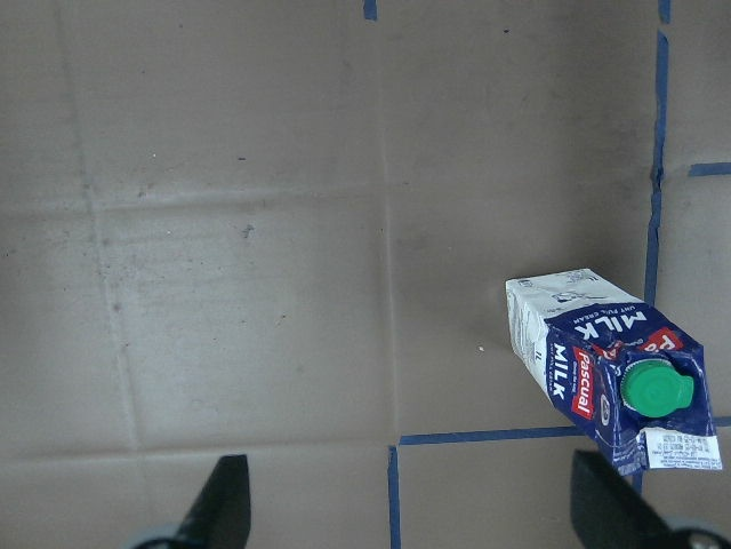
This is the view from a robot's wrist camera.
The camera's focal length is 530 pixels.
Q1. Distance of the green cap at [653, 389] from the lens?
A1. I'd estimate 28.9 centimetres.

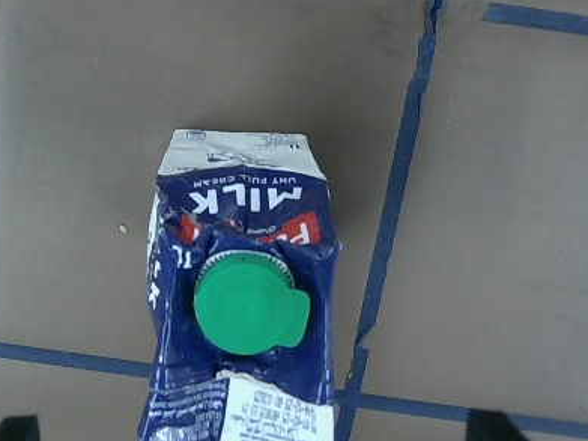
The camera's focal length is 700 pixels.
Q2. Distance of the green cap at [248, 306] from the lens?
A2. I'd estimate 21.4 centimetres.

